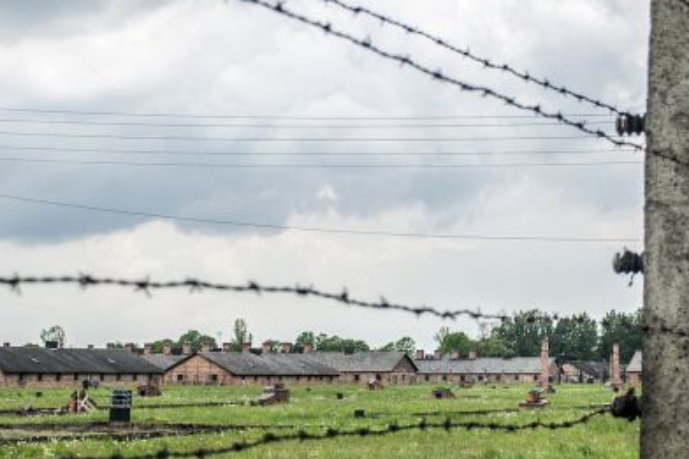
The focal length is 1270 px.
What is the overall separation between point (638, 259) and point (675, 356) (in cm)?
35

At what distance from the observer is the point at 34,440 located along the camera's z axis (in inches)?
1270

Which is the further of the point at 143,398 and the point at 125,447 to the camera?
the point at 143,398

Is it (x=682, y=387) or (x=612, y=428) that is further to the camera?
(x=612, y=428)

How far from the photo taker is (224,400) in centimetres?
6904

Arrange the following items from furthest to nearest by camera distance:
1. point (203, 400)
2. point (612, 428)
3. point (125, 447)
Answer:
point (203, 400) → point (612, 428) → point (125, 447)

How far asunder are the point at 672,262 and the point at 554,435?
3492 centimetres

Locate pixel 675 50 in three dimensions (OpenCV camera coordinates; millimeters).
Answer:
(1061, -574, 4000)

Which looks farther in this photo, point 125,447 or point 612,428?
point 612,428

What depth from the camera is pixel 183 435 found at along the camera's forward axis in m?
34.8

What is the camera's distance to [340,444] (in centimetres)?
3294

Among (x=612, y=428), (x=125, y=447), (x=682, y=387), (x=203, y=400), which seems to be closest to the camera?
(x=682, y=387)

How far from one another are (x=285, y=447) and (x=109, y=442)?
4.58 metres

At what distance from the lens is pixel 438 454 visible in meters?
27.7

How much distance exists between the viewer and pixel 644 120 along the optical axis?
161 inches

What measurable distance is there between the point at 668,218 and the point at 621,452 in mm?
26343

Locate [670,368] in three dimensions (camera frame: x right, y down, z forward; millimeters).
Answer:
(992, 422, 3810)

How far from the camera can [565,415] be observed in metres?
43.6

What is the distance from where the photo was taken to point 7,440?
33298 millimetres

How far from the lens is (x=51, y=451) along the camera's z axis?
93.8ft

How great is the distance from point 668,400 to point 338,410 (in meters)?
50.4

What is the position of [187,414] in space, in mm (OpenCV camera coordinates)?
(-6247, 7361, 51011)

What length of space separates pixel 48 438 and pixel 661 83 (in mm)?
30892
